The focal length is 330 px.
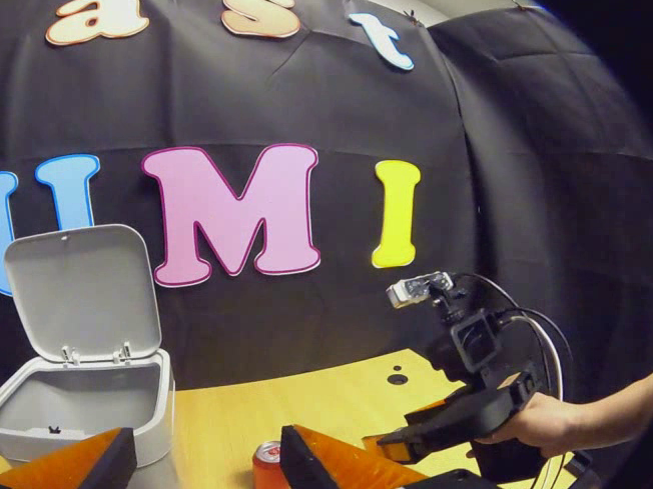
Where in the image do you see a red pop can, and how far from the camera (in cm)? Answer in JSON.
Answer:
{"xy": [268, 470], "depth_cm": 34.0}

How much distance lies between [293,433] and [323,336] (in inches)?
27.36

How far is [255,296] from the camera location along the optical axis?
0.678 meters

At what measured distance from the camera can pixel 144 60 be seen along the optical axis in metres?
0.465

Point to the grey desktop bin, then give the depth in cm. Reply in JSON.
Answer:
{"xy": [128, 415], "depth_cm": 34.3}

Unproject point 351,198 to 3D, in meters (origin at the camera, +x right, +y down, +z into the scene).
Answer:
(0.061, -0.118, 0.733)

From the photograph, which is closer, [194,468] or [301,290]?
[194,468]

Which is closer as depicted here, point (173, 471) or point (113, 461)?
point (113, 461)

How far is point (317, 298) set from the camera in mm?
754

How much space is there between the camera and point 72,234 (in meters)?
0.278

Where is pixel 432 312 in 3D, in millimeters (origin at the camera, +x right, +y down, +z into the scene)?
(351, 225, 972)

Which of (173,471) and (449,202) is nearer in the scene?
(173,471)

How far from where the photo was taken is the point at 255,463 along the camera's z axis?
34.8 centimetres

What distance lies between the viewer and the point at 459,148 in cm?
88.0

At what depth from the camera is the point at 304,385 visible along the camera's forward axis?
0.740m

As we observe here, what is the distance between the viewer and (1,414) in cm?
15.0

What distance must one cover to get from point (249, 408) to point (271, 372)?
14.8 cm

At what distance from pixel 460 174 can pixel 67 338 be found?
3.387ft

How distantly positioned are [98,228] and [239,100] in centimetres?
42.8

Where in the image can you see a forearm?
(619, 410)
